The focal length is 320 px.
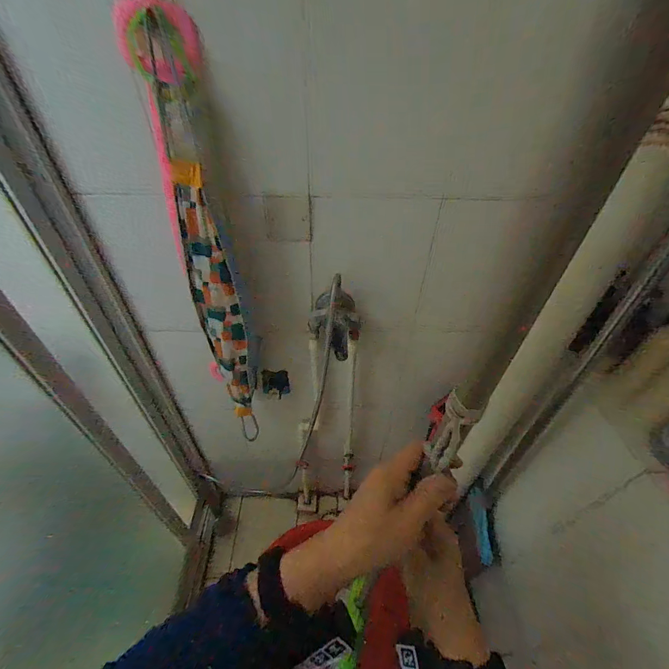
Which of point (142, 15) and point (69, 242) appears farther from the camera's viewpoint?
point (69, 242)

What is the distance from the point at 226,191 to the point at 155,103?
0.447 ft

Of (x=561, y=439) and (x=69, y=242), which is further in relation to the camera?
(x=561, y=439)

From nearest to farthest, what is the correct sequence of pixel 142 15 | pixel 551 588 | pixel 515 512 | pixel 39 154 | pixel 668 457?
pixel 142 15 → pixel 39 154 → pixel 668 457 → pixel 551 588 → pixel 515 512

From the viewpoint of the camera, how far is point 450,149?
0.631 meters

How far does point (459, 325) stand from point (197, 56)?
30.05 inches

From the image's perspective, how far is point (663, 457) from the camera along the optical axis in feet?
1.845

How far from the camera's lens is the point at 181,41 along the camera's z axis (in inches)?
17.07

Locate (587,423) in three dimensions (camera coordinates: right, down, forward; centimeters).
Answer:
(55.1, 19.4, 70.8)

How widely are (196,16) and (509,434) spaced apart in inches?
43.54

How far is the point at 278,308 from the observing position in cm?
72.4

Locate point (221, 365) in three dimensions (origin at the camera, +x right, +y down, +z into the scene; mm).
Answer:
(-252, 69, 726)

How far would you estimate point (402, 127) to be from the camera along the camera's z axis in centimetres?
60.6

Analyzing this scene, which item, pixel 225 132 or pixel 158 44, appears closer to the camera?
pixel 158 44

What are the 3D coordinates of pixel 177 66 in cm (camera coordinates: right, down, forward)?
(-21.3, -36.4, 44.0)

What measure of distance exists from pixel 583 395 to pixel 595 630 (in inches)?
18.22

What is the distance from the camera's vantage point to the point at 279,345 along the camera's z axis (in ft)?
2.630

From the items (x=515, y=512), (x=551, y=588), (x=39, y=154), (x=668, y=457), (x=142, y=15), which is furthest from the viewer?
(x=515, y=512)

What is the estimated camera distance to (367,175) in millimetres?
649

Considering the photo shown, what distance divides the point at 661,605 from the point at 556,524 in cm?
21.6

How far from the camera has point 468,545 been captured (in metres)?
1.069

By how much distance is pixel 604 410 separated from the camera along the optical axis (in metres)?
0.673

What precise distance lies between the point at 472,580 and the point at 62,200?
1.412 meters
